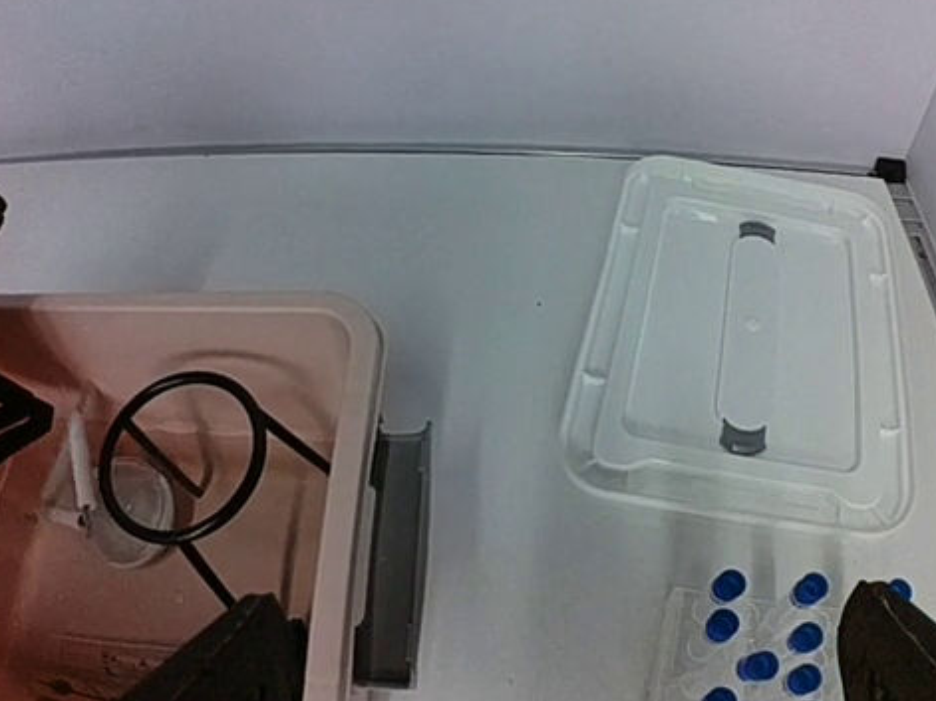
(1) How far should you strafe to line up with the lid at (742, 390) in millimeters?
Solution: Right 116 millimeters.
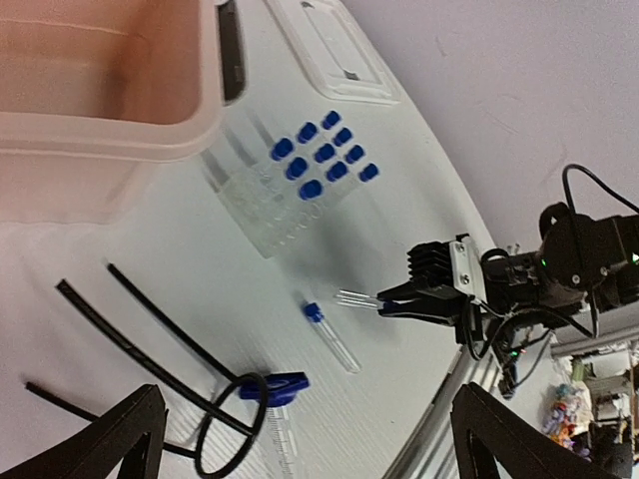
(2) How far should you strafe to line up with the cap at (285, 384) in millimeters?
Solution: Left 19 millimeters.
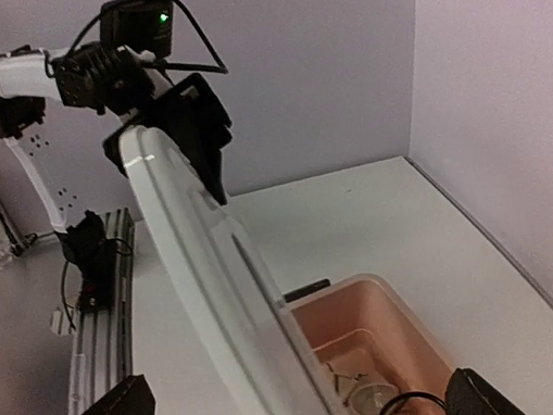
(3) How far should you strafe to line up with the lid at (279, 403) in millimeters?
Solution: Left 8 millimeters.
